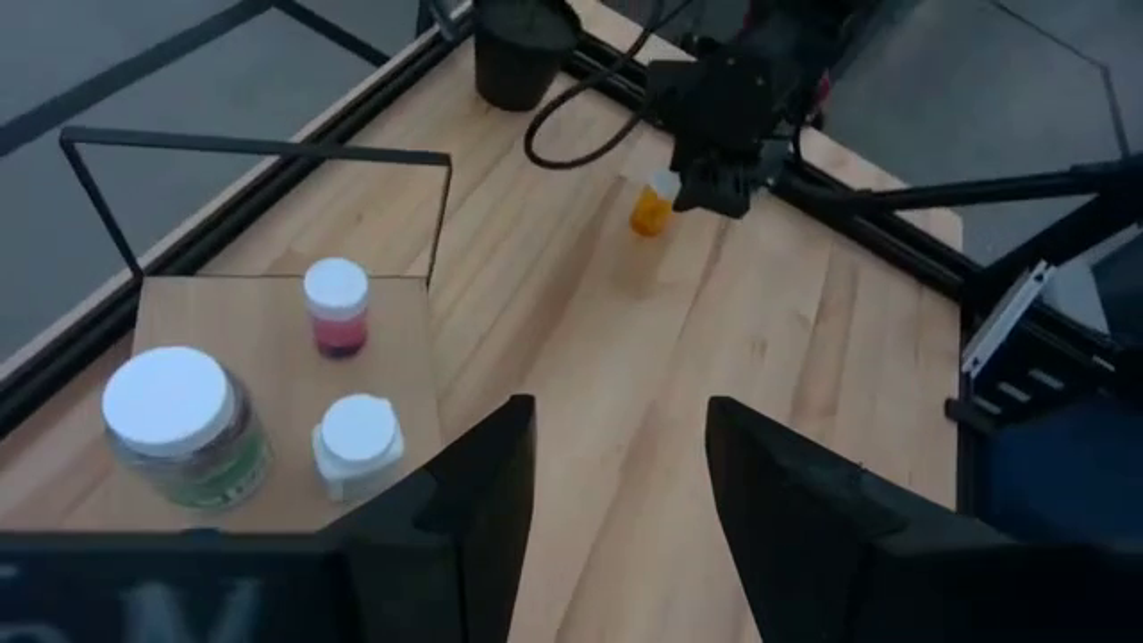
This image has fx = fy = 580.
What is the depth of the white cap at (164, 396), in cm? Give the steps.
True size ≈ 5.3 cm
Endpoints: (143, 353), (191, 450)
Apparent size = sqrt((191 - 143)^2 + (450 - 353)^2) = 108 px
Depth = focal length * true size / apparent size = 580 * 5.3 / 108 = 28.5 cm
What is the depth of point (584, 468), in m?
0.487
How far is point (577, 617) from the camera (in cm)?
42.8
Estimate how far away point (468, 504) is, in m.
0.064
